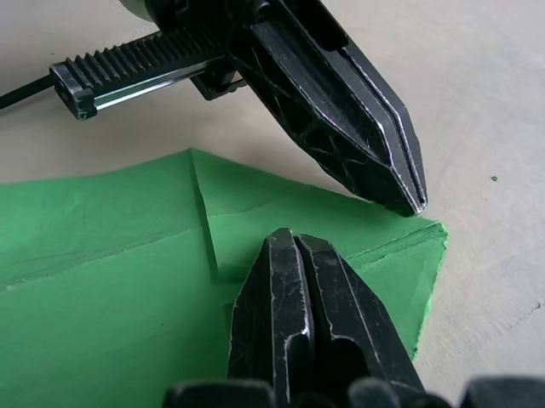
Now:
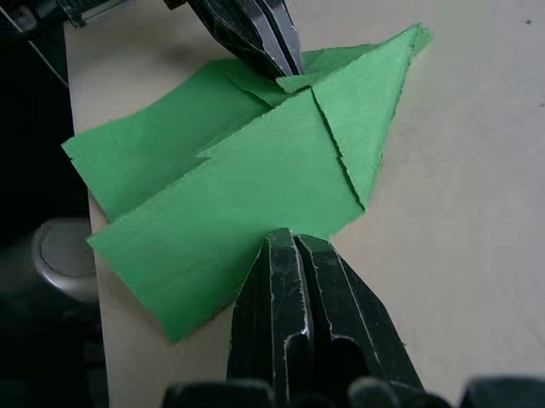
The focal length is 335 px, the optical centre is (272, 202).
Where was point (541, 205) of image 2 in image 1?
out of view
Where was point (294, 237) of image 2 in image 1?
on the gripper
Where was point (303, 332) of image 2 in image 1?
on the gripper
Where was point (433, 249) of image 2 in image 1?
out of view
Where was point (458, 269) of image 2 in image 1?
out of view
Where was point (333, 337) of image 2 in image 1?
on the gripper
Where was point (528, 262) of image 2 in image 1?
out of view
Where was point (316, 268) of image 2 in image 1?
on the gripper
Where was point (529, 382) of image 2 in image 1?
on the gripper
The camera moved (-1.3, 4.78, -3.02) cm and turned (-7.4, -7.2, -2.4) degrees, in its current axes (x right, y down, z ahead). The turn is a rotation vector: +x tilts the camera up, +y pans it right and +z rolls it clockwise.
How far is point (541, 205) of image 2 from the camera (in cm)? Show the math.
In image 1: out of view, so can't triangulate
Estimated depth ≈ 10.0 cm
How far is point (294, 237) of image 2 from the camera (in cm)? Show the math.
In image 1: it moves with the camera, so can't triangulate
Estimated depth ≈ 9.8 cm
